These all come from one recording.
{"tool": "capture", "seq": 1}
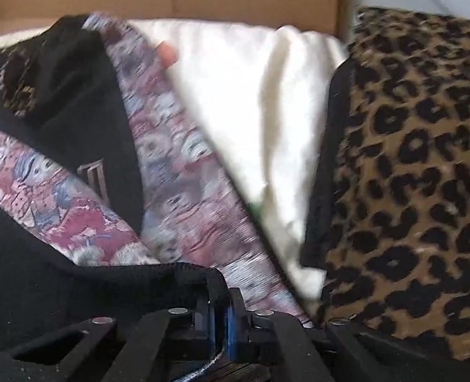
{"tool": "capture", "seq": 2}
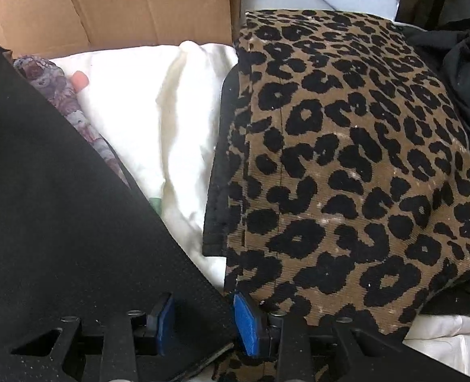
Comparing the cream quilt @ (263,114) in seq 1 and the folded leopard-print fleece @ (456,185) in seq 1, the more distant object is the cream quilt.
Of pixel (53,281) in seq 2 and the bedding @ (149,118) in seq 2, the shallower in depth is pixel (53,281) in seq 2.
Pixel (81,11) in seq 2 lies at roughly 34.5 cm from the camera.
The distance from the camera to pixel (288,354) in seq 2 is 7.1 cm.
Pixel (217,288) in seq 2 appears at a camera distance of 18.6 cm.
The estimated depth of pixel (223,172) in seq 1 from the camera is 27.6 cm.
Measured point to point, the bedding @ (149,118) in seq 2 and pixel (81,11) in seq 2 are 26.3 cm apart.
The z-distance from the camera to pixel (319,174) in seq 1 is 27.5 cm.
